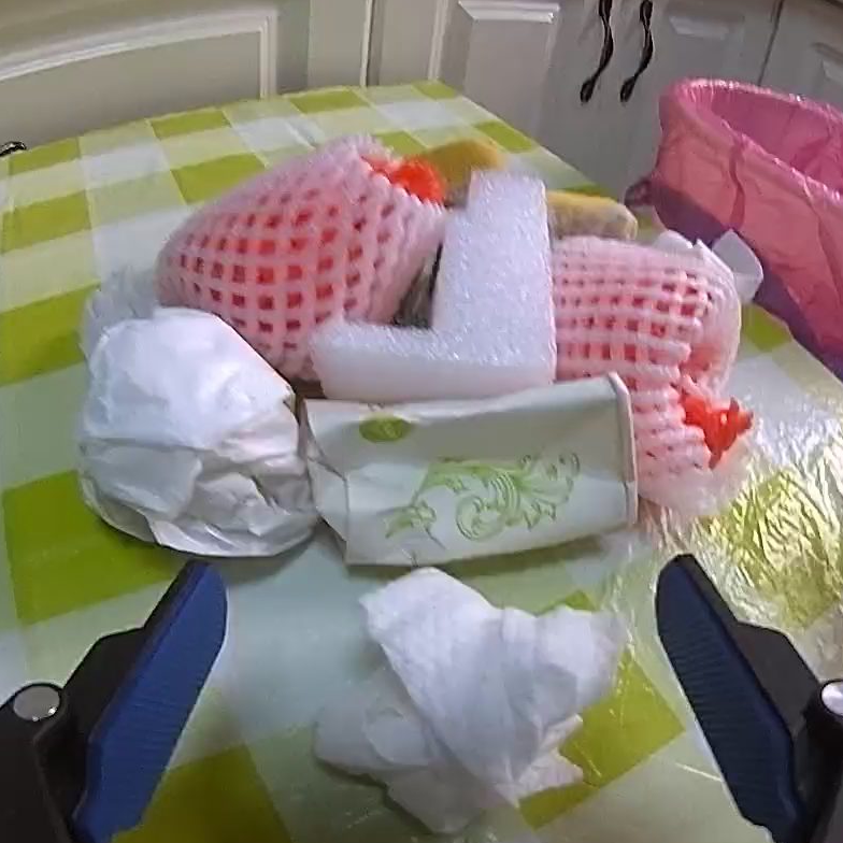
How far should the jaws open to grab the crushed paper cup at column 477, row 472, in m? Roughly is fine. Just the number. 0.05
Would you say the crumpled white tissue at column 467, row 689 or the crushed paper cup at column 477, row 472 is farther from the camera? crushed paper cup
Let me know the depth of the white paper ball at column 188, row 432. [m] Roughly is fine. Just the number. 0.15
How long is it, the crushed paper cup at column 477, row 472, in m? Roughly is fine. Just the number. 0.09
